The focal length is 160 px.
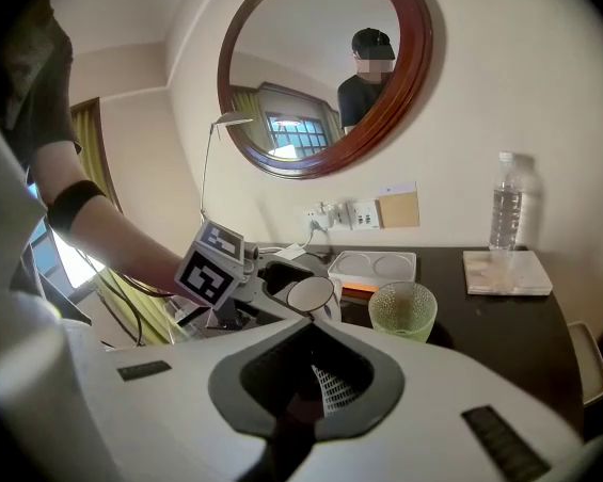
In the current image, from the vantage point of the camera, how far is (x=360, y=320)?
266 millimetres

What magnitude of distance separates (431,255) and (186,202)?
151.9 centimetres

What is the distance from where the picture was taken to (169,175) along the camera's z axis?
1.010 m

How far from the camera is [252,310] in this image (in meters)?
0.184

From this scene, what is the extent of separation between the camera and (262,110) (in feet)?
1.561

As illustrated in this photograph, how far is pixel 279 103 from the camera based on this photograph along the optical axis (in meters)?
0.426

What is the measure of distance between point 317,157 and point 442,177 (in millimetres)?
329

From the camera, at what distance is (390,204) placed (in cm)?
38.3

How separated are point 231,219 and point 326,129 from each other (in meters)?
0.839

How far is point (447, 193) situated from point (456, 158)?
8.3 centimetres

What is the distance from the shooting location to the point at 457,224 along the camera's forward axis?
0.290 meters

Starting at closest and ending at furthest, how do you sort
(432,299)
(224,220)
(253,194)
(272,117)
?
(432,299)
(272,117)
(253,194)
(224,220)

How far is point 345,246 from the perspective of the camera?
0.535 meters

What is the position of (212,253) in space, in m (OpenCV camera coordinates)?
(-0.090, 0.013, 0.154)

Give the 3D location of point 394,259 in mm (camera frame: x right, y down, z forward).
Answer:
(199, 42, 314)

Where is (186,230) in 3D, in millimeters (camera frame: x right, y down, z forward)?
(-915, -74, 1138)

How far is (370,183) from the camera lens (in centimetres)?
39.0

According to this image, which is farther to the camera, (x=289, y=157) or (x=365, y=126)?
(x=289, y=157)

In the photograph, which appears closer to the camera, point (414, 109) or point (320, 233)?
point (414, 109)

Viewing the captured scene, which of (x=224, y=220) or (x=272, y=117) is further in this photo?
(x=224, y=220)

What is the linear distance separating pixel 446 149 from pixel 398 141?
11.1 centimetres

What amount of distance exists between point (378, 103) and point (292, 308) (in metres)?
0.433

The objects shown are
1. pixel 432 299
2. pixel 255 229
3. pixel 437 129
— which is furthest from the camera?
pixel 255 229
